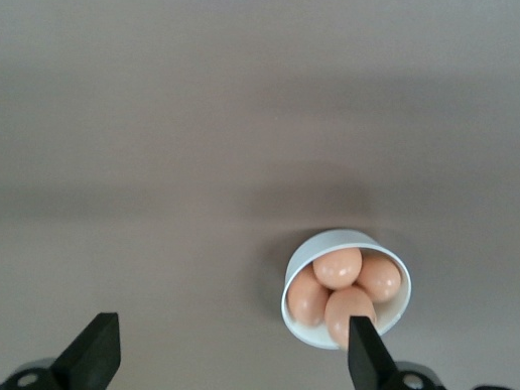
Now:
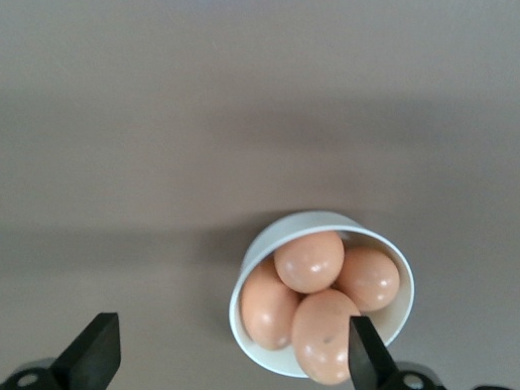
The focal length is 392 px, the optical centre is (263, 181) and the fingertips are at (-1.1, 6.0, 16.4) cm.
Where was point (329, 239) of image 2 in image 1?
[352, 252]
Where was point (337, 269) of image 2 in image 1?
[356, 273]
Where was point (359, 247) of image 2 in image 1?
[373, 257]
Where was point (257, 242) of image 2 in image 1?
[300, 252]
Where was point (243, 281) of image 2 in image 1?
[290, 281]
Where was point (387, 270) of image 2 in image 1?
[392, 274]
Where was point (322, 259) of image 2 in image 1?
[347, 266]
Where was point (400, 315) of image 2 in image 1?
[400, 307]
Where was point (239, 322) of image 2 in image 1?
[286, 308]
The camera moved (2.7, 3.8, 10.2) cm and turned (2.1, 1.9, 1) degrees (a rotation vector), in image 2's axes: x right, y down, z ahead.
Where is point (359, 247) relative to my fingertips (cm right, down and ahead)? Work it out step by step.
In image 1: (373, 257)
Lens distortion: small, but the shift is too small to rely on once the turn is undone
Depth by eye ~ 25.8 cm
Right of the camera = (x - centre x) * depth / focal length = (359 - 263) * 25.8 / 392 = 6.3 cm
Down from the camera = (y - centre y) * depth / focal length = (247 - 181) * 25.8 / 392 = 4.3 cm
Offset = (right, down, depth) - fingertips = (6.3, 4.3, 25.8) - (-1.1, 6.0, 16.4) = (7.4, -1.7, 9.4) cm
Between the fingers? no
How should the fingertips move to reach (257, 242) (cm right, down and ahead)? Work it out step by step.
In image 1: (300, 252)
Lens distortion: small
Corrected for the turn = (300, 252) rotated by (-2.1, -1.9, -1) degrees = (289, 266)
Parallax in x = 289 - 257 = 32 px
Pixels from centre = 289 - 263 = 26 px
Depth = (focal length * move right - pixels from centre * move ahead) / parallax = (392 * 2.7 - 26 * 10.2) / 32 = (1058.4 - 265.2) / 32 = 793.2 / 32 = 24.8 cm
Right of the camera = (x - centre x) * depth / focal length = (257 - 263) * 24.8 / 392 = -0.4 cm
Down from the camera = (y - centre y) * depth / focal length = (242 - 181) * 24.8 / 392 = 3.9 cm
Offset = (right, down, depth) - fingertips = (-0.4, 3.9, 24.8) - (-1.1, 6.0, 16.4) = (0.7, -2.1, 8.4) cm
Between the fingers? no
